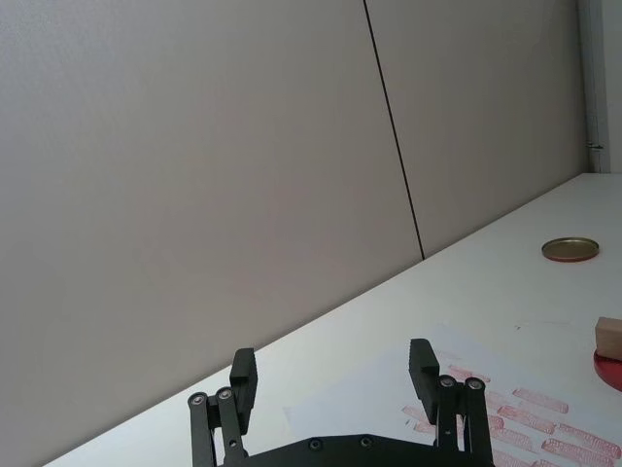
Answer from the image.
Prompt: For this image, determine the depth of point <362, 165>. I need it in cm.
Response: 52.9 cm

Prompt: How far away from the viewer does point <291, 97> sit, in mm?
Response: 469 mm

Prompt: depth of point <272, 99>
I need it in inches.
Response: 18.1 in

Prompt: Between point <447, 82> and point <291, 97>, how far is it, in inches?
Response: 10.2 in

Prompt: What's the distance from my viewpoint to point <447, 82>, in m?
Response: 0.574 m

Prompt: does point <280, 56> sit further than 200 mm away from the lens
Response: yes

